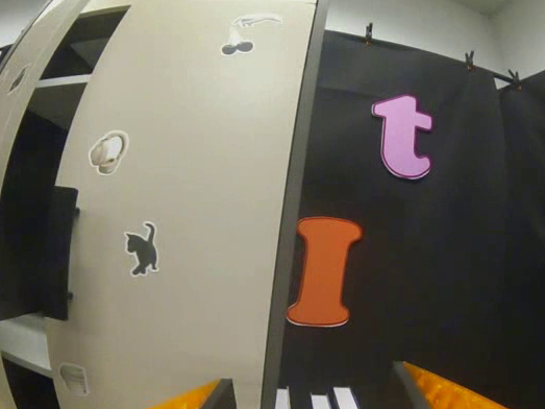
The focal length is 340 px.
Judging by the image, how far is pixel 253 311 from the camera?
1.115 feet

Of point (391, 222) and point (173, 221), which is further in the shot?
point (391, 222)

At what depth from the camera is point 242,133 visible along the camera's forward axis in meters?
0.365

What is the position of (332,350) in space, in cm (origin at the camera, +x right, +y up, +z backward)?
(15.9, -44.7, -81.4)

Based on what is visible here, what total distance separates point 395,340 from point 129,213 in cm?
81.3

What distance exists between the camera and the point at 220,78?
0.371 metres

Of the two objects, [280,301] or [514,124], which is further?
[514,124]

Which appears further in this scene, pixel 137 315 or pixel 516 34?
pixel 516 34

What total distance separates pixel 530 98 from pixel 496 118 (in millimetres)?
176

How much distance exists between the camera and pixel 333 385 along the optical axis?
79.5cm

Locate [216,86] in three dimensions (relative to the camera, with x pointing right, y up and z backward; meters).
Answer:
(-0.068, 0.159, -0.369)

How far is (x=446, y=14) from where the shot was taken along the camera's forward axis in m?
1.589

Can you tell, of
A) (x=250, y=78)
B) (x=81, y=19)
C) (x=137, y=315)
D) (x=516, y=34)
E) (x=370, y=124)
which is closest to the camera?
(x=137, y=315)

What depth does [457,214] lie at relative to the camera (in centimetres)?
88.4

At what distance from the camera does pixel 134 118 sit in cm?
35.3

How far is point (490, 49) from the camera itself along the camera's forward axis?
5.101 ft

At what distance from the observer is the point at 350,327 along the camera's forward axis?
82.6 centimetres

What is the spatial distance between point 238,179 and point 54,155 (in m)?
0.545

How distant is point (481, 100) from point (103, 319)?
4.126ft

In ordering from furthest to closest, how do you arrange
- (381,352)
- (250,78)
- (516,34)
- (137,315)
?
(516,34) → (381,352) → (250,78) → (137,315)

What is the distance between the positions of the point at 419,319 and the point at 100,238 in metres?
0.852

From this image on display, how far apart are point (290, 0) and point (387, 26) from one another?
1.479 meters

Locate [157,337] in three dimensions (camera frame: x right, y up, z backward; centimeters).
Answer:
(-13.1, -16.3, -32.7)
